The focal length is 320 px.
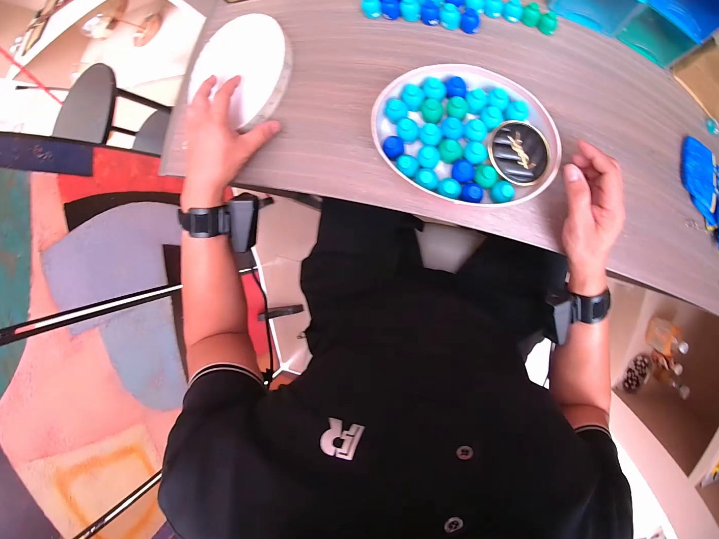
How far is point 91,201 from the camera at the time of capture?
481mm

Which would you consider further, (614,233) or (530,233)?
(530,233)

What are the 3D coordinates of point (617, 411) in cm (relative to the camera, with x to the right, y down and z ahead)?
(81.7, 43.7, 65.0)

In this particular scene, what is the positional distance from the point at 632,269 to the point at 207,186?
56.9 centimetres

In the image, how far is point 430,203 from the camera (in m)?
0.354

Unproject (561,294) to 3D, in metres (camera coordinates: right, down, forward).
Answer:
(0.224, 0.027, 0.293)

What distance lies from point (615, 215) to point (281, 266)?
1033mm

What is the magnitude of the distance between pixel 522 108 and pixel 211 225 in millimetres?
379

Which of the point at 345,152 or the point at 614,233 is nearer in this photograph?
the point at 614,233

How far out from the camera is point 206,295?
350mm

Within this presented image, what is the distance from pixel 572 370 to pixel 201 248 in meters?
0.483

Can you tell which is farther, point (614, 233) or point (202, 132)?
point (202, 132)

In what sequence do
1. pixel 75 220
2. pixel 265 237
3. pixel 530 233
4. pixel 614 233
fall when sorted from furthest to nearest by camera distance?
pixel 265 237 → pixel 75 220 → pixel 530 233 → pixel 614 233

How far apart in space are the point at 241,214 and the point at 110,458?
55.7 centimetres

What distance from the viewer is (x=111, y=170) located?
546 millimetres

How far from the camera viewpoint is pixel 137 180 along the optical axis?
24.04 inches

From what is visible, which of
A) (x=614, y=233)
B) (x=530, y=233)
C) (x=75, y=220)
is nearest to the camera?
(x=614, y=233)

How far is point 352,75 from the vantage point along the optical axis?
0.345 m

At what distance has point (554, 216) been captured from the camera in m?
0.321

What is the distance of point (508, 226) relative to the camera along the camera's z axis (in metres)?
0.337

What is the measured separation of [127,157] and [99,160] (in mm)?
94

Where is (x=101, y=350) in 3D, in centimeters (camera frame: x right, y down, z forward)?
(-49.2, 15.8, 43.5)

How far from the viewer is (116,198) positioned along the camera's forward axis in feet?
1.787
